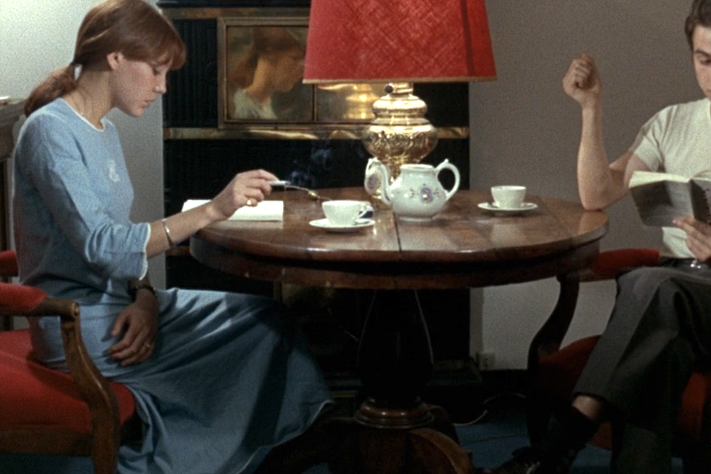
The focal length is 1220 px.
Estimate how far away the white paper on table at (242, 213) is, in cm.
266.0
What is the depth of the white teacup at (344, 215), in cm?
250.2
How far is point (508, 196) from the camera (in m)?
2.803
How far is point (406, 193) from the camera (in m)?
2.619
